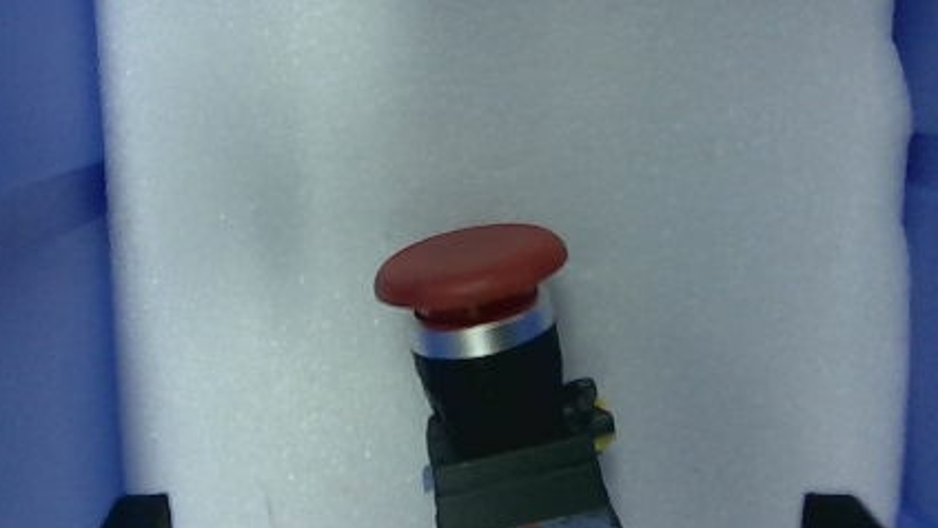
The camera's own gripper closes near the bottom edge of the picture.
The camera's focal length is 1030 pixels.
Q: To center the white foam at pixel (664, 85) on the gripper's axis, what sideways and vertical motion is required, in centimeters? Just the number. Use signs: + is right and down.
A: +4.0, -6.3
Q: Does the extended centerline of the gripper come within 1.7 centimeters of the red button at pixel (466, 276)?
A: no
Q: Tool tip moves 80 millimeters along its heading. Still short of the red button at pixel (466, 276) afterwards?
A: no
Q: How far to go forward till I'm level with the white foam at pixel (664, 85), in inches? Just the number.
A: 2.7
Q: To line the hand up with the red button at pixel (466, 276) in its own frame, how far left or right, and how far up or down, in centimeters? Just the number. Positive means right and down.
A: -0.3, -3.0
